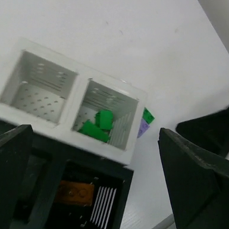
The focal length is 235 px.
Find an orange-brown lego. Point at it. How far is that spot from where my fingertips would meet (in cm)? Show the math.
Where the fingertips would meet: at (94, 132), depth ≈ 14.9 cm
Orange-brown lego: at (75, 192), depth ≈ 35.1 cm
Ahead = object depth − fingertip depth = 35.1 − 14.9 = 20.2 cm
Right of the fingertips ≈ -3.7 cm
Down from the fingertips ≈ 11.3 cm
Total distance = √(ahead² + right² + down²) = √(20.2² + (-3.7)² + 11.3²) = 23.4 cm
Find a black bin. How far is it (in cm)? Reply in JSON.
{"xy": [123, 183], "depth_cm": 28.3}
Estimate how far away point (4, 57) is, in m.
0.41
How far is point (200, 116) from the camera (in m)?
0.51
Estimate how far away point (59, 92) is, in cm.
38.3
